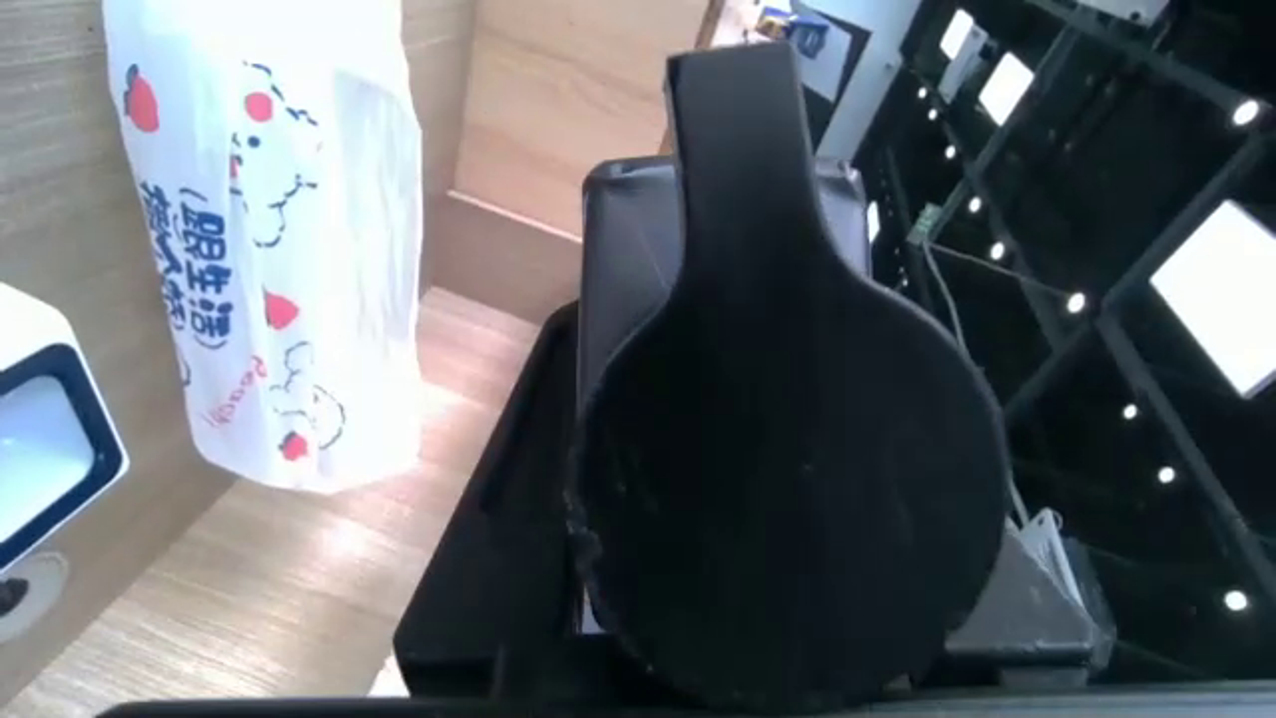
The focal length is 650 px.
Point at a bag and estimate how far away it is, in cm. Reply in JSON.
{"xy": [260, 86], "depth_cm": 31.5}
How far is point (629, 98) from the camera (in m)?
0.73
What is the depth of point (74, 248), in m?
0.35
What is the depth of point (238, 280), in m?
0.38
